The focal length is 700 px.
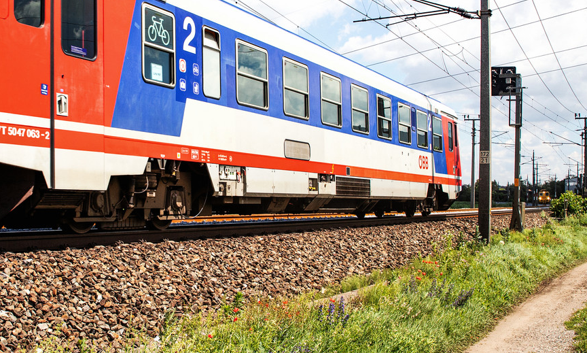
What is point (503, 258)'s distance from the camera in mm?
15168

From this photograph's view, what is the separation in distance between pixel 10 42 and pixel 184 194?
4429mm

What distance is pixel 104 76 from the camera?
848 centimetres

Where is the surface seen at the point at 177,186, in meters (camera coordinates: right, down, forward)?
(-1.79, 0.15, 10.72)

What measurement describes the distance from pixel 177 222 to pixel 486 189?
8.34m

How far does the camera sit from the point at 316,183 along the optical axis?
49.2 ft

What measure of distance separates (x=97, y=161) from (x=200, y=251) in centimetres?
189

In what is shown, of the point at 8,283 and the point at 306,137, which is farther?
the point at 306,137

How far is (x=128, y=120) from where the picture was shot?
29.3 ft

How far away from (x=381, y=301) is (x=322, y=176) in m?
6.54

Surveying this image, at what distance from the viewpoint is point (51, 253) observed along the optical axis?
23.4ft

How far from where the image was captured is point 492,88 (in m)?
22.0

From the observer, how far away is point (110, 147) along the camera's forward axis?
338 inches

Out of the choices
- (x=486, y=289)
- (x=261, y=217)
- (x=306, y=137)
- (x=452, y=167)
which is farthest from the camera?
(x=452, y=167)

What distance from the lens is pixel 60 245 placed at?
8.03 m

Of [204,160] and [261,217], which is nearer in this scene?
[204,160]

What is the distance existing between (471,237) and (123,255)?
12707mm

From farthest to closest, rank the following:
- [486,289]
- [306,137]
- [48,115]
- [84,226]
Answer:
[306,137] > [486,289] > [84,226] > [48,115]

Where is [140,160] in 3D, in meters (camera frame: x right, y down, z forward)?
(-2.05, -0.21, 9.27)

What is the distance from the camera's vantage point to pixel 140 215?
1054cm

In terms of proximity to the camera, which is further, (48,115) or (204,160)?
(204,160)

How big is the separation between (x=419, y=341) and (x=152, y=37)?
5.19m

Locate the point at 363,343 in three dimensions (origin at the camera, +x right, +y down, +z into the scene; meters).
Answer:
(0.65, 1.63, 7.22)
